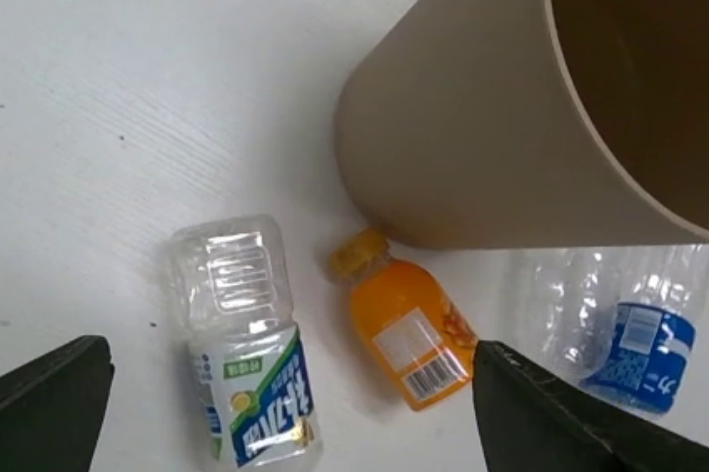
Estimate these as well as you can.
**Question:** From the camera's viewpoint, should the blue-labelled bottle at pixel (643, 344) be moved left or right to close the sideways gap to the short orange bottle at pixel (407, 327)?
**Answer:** Left

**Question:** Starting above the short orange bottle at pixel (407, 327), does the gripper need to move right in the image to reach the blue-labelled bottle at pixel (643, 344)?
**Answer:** Yes

